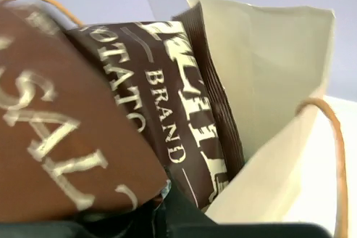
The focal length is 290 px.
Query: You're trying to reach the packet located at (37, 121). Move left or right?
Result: left
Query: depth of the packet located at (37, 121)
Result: 7.7 cm
